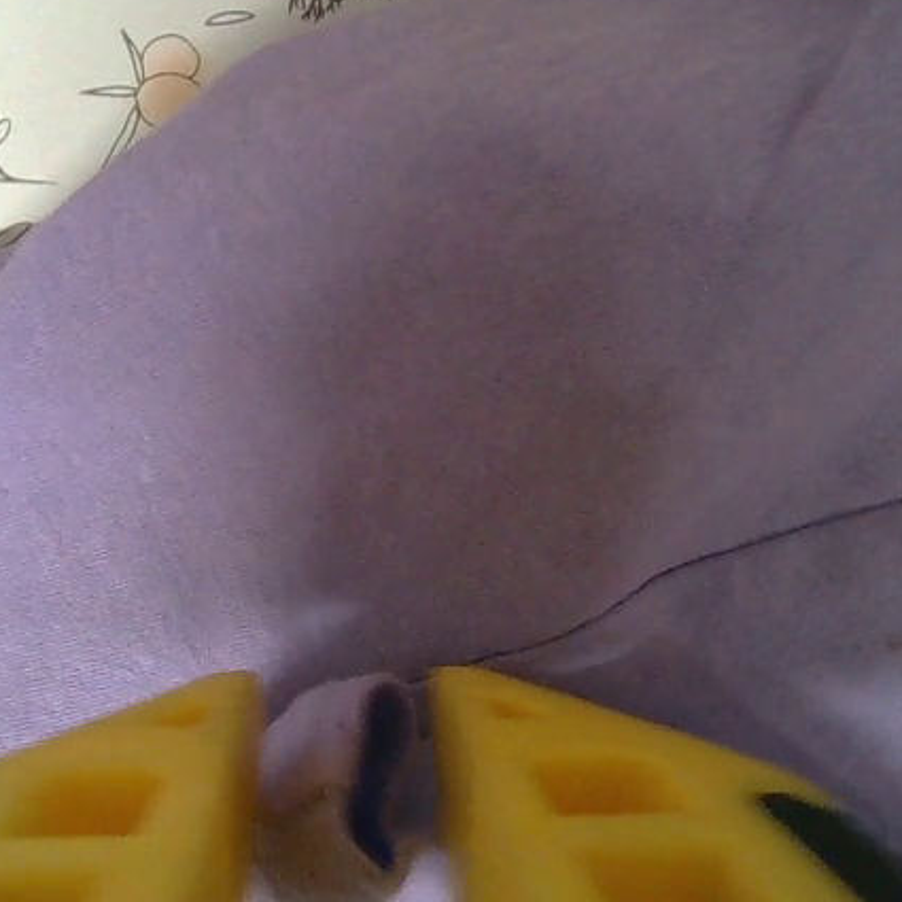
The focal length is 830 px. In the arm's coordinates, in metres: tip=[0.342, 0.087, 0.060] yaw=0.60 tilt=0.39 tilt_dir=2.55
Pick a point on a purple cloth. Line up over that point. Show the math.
Purple cloth: pixel (546, 327)
Spot straight below the gripper: (372, 626)
Offset right in the picture ≈ 0.024 m
Offset up in the picture ≈ 0.043 m
Picture right, in the arm's axes = (cos(yaw), sin(yaw)) = (cos(0.60), sin(0.60)) = (0.825, 0.565)
Picture up, in the arm's axes = (-sin(yaw), cos(yaw)) = (-0.565, 0.825)
Move = offset right · picture right + offset up · picture up = 0.024 · (0.825, 0.565) + 0.043 · (-0.565, 0.825) = (-0.004, 0.049) m
Goal = tip + move = (0.342, 0.087) + (-0.004, 0.049) = (0.338, 0.136) m
Length of the move = √((-0.004)² + 0.049²) = 0.049 m
Lined up before moving (within 0.02 m)? 0.049 ≥ 0.02, so no
